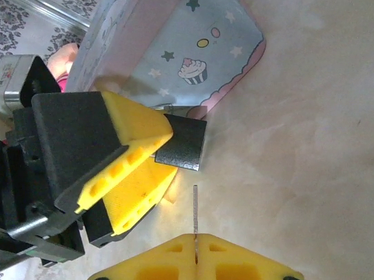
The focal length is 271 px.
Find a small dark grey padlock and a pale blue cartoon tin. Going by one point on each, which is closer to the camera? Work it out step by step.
Small dark grey padlock: pixel (183, 142), depth ≈ 16.0 cm
Pale blue cartoon tin: pixel (179, 40), depth ≈ 13.5 cm
Depths: 13.5 < 16.0
Answer: pale blue cartoon tin
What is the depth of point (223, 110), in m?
0.171
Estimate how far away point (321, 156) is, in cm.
10.9
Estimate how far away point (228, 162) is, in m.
0.153
